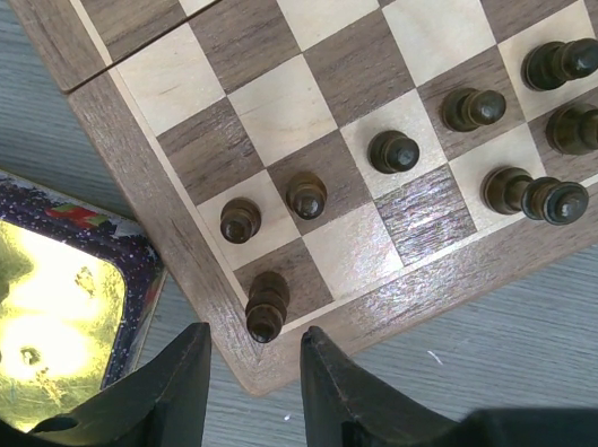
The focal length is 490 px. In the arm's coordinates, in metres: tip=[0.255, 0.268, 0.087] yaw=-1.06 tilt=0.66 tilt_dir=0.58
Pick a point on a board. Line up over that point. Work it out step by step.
Board: at (252, 101)
Where the gripper would land: (254, 325)
Gap right in the picture ≈ -0.002 m
Gap up in the picture ≈ 0.074 m
Picture right, in the arm's axes = (cos(yaw), sin(yaw)) = (cos(-1.06), sin(-1.06)) = (0.489, -0.872)
Picture up, in the arm's axes = (-sin(yaw), cos(yaw)) = (0.872, 0.489)
Move = gap right × picture right + gap up × picture up = -0.002 × (0.489, -0.872) + 0.074 × (0.872, 0.489) = (0.064, 0.038) m
Goal = tip + move = (0.255, 0.268) + (0.064, 0.038) = (0.319, 0.306) m
Length of the move = √(0.064² + 0.038²) = 0.074 m
Lined up to begin with (within 0.02 m)? 0.074 ≥ 0.02, so no
